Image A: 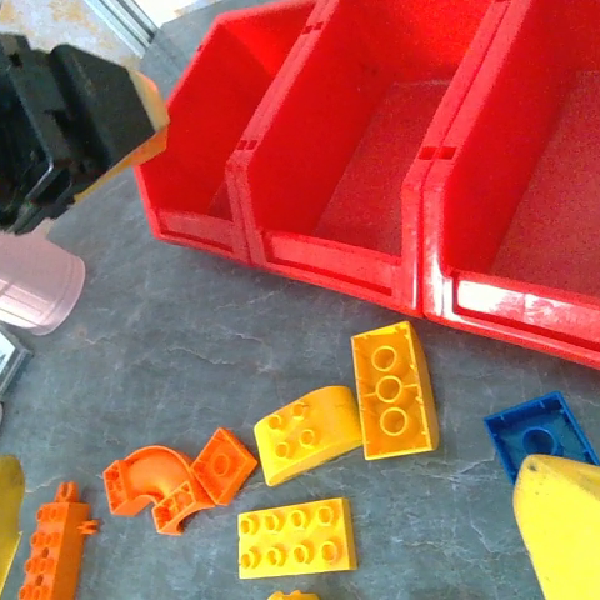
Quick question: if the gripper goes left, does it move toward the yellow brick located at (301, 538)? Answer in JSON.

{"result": false}

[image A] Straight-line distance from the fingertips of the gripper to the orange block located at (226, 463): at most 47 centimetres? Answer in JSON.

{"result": true}

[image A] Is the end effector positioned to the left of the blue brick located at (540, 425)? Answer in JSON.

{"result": true}

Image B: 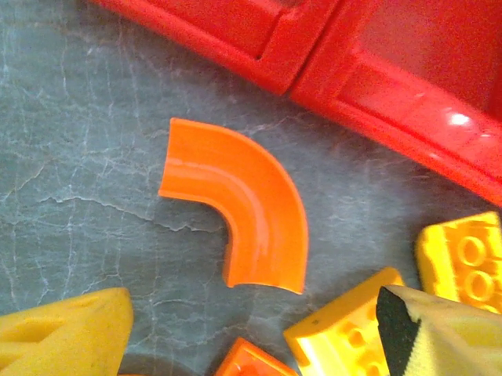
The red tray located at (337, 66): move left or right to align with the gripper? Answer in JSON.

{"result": "left"}

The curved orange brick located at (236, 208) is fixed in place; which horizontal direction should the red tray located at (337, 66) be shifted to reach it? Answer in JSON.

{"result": "left"}

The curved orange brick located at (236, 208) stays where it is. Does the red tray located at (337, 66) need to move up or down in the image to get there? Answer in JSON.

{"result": "down"}

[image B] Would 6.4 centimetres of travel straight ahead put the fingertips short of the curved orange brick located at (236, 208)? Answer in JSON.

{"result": false}

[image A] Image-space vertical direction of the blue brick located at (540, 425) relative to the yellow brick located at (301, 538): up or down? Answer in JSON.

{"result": "up"}

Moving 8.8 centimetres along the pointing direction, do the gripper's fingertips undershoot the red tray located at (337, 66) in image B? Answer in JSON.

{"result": false}

